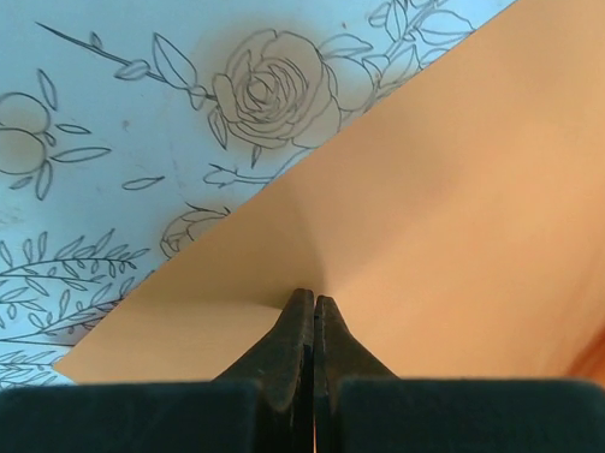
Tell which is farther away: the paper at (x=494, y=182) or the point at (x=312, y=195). The paper at (x=494, y=182), I'd say.
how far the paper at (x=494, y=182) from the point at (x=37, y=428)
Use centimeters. Estimated: 15.4 cm.
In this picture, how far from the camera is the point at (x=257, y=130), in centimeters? 10.9 cm, roughly.
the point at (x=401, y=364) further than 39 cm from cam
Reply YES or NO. NO.
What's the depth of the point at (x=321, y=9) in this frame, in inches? Estimated at 3.9 in.
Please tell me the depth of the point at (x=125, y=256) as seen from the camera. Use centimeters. Roughly 11.2 cm.
